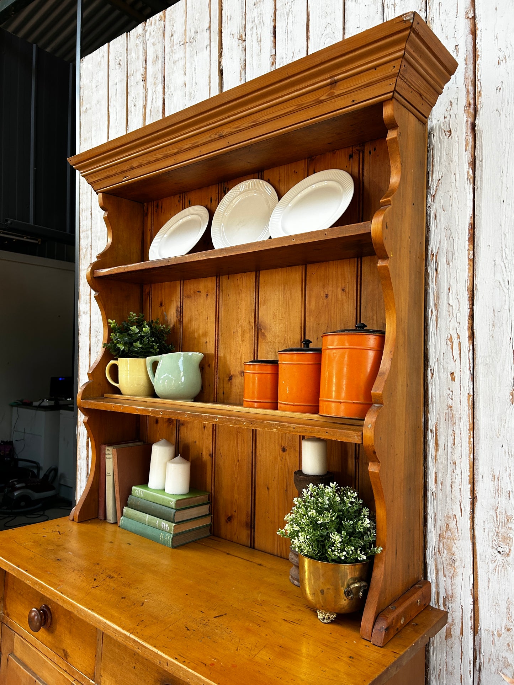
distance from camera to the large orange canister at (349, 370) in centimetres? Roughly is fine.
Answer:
Approximately 139 cm.
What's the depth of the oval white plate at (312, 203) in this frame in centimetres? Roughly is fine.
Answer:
Approximately 159 cm.
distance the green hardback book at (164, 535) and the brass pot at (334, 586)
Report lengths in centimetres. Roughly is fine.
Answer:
Approximately 54 cm.
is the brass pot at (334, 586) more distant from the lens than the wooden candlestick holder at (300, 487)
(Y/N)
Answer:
N.
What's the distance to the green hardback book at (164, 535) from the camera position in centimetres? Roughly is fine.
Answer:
Approximately 173 cm.
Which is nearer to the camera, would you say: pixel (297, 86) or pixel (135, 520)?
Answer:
Pixel (297, 86).
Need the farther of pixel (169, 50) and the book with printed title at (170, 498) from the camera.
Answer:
Pixel (169, 50).
